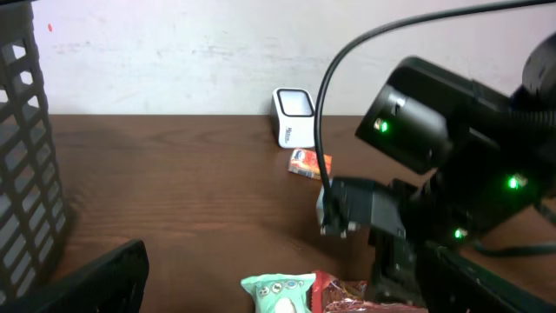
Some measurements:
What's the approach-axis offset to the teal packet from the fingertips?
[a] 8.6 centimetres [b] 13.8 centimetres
[b]
